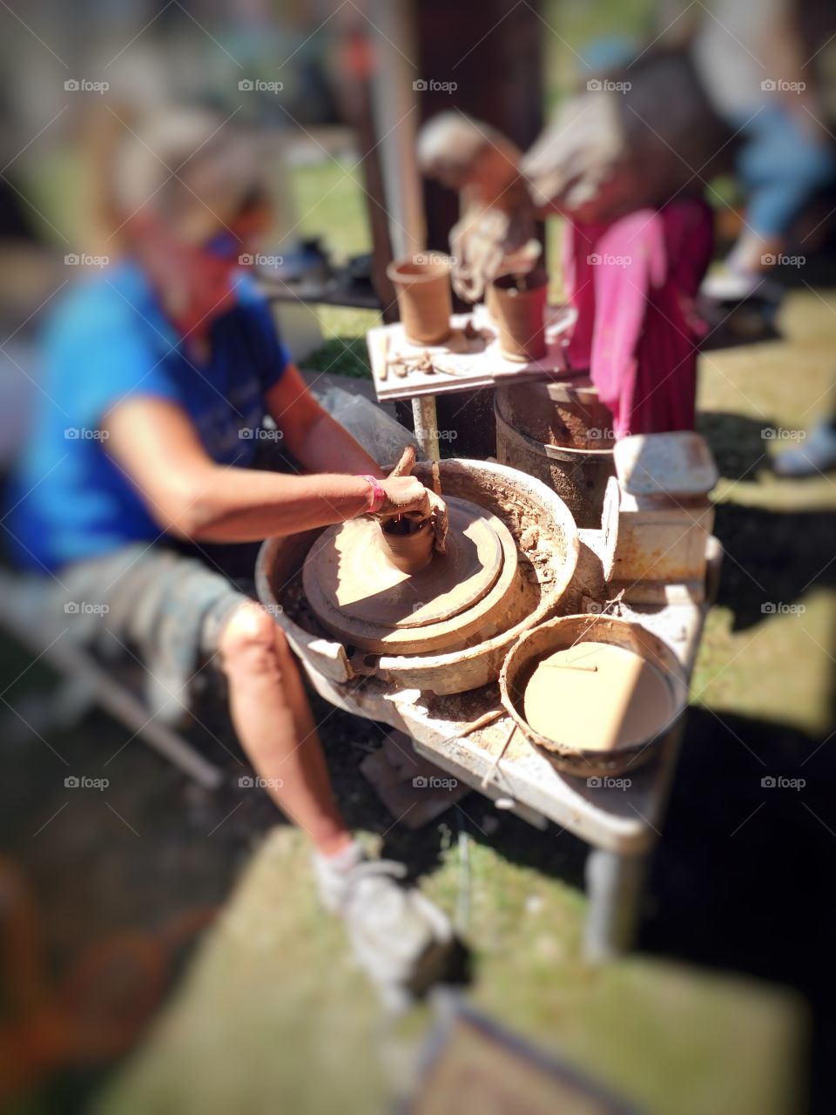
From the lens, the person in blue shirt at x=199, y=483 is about 0.972 m away.
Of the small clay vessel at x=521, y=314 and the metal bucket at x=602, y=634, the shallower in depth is the metal bucket.
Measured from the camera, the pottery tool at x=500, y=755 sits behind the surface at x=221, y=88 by 0.264 m.
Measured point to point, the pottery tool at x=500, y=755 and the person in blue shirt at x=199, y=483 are 0.567 m apart.
